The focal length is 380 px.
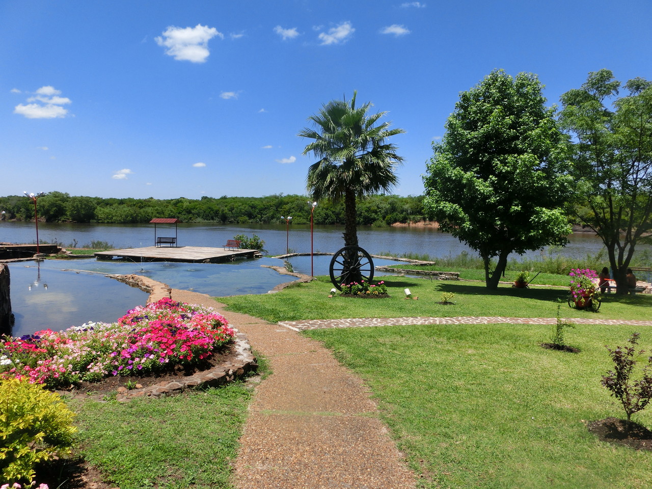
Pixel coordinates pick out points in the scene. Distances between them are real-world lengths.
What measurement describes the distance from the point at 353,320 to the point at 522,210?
8.52 meters

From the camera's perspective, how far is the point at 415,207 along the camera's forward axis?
239 ft

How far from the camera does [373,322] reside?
351 inches

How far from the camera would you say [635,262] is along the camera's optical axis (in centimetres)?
2220

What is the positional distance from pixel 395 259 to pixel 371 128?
46.7 ft

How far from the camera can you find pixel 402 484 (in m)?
3.13

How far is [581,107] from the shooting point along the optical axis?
14492 millimetres

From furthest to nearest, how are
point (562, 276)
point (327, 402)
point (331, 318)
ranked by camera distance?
point (562, 276) → point (331, 318) → point (327, 402)

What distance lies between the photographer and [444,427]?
4.04 meters

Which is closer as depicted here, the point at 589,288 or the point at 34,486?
the point at 34,486

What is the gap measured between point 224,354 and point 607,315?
10.4 m

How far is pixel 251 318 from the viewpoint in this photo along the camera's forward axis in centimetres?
920

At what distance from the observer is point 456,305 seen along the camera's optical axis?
11.3 m

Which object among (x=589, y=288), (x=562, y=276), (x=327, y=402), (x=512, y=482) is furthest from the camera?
(x=562, y=276)

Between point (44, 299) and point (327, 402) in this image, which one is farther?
point (44, 299)

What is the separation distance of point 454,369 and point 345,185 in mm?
10358

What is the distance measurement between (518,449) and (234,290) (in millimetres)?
11749

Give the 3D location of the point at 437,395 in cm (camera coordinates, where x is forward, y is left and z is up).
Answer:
(483, -141, -191)

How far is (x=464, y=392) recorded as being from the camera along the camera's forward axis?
16.2 ft

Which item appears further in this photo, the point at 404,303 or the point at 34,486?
the point at 404,303

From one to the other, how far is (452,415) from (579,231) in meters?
67.5

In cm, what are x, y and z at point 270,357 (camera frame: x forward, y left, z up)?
(636, 92, -189)

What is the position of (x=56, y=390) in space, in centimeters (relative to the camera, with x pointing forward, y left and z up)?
(430, 304, -164)
